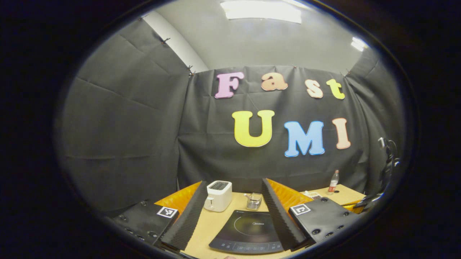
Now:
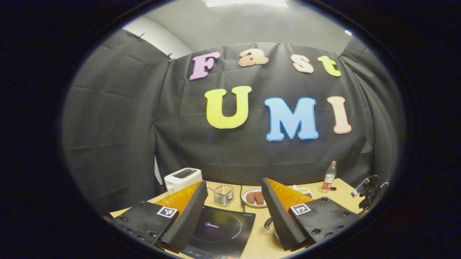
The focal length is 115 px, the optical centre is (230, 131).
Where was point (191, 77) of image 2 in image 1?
[216, 96]
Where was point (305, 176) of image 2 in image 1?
[314, 184]
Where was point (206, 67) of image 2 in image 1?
[231, 87]
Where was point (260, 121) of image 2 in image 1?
[280, 141]
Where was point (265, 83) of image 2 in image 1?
[284, 107]
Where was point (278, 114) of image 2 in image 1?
[294, 135]
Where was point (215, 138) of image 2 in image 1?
[240, 154]
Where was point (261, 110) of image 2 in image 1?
[281, 132]
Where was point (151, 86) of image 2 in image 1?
[175, 100]
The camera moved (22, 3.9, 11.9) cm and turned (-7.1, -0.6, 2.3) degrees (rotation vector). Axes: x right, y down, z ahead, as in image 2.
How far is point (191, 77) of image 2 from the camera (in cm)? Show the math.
Same point in image 1: (216, 96)
Lens distortion: too large to triangulate
Estimated depth ≈ 94.2 cm
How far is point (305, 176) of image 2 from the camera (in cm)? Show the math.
Same point in image 1: (314, 184)
Lens distortion: too large to triangulate
Estimated depth ≈ 63.4 cm
